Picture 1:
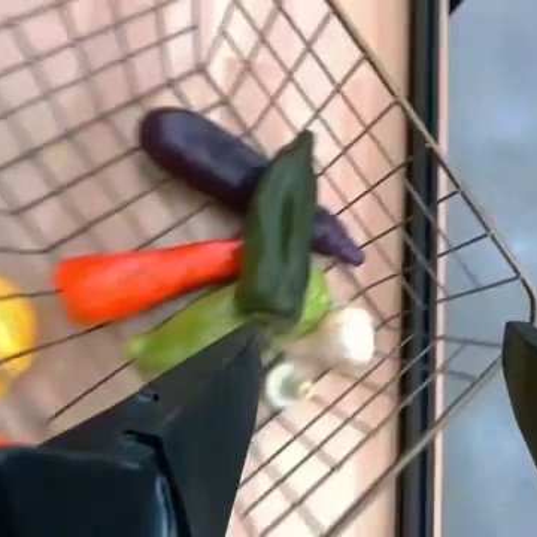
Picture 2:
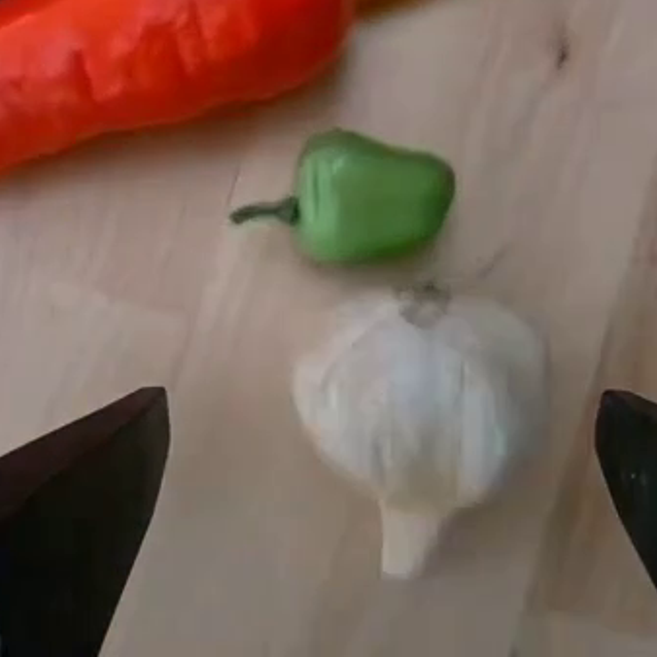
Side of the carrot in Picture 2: left.
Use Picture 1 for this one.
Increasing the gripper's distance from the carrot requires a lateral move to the right.
